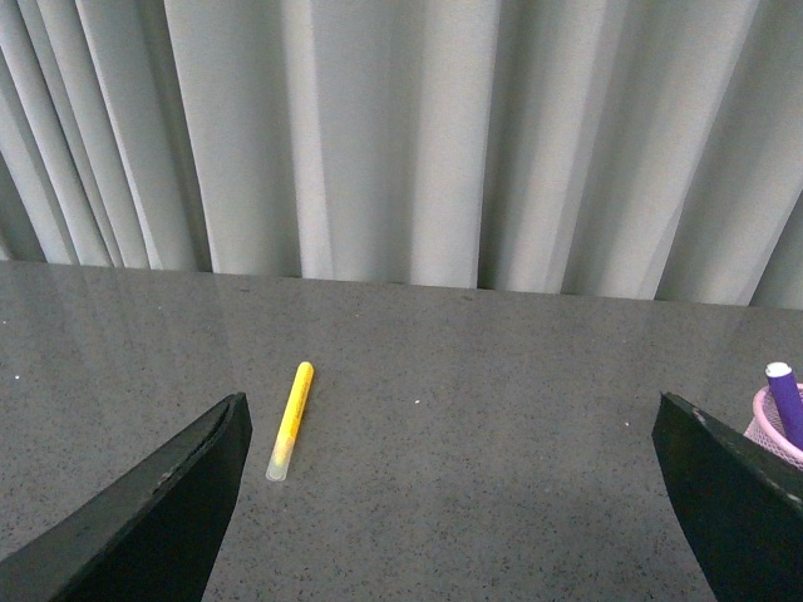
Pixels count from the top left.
| the purple pen seen at 786,400 lateral side | right |
